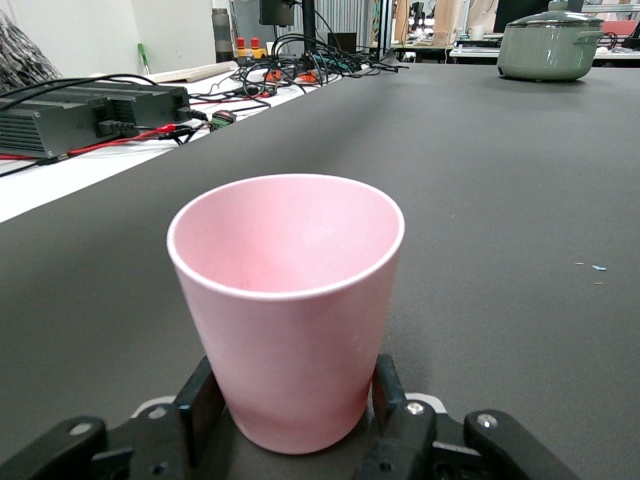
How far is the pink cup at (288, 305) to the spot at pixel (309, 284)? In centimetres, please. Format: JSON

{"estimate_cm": 7.0}

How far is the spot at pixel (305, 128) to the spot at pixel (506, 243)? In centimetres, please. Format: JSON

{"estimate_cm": 38.3}

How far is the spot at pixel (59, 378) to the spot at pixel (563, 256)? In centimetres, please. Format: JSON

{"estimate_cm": 29.4}

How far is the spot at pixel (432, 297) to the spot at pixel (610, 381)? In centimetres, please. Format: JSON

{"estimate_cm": 8.7}

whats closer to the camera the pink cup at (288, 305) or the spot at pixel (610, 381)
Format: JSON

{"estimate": "pink cup at (288, 305)"}

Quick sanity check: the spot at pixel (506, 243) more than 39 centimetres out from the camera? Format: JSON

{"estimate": false}

